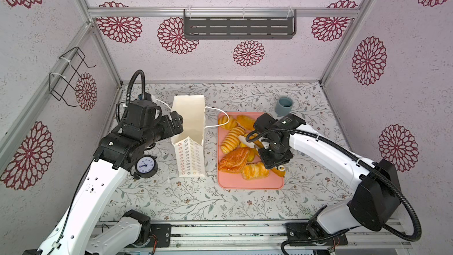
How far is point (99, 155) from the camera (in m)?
0.453
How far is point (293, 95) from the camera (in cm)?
118.3
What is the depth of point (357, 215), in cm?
47.0
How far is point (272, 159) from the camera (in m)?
0.709
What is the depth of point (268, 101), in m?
1.158
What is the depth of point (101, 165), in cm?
44.3
